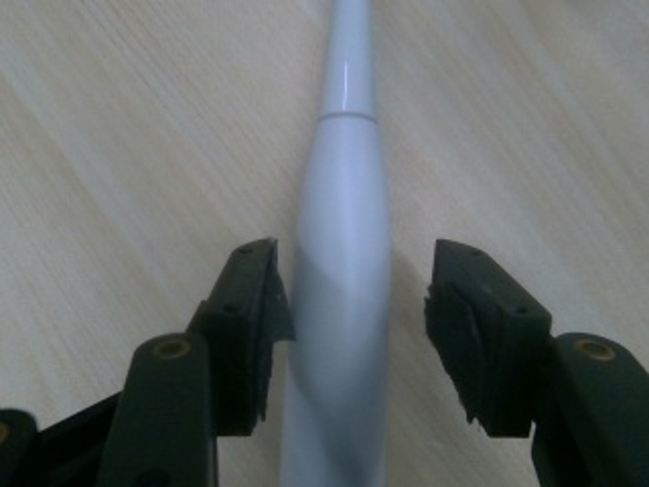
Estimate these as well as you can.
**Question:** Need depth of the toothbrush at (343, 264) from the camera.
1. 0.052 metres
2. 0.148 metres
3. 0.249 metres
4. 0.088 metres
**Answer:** 4. 0.088 metres

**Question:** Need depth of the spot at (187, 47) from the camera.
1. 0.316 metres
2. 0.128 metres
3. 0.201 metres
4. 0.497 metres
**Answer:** 2. 0.128 metres

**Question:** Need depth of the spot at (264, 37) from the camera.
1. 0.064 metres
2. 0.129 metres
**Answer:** 2. 0.129 metres

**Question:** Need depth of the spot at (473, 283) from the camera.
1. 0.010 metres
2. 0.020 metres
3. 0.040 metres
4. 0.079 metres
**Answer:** 4. 0.079 metres

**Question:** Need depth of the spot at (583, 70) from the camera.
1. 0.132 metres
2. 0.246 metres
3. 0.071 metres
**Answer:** 1. 0.132 metres

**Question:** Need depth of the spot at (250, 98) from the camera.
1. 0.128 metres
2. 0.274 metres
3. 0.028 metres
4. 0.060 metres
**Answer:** 1. 0.128 metres

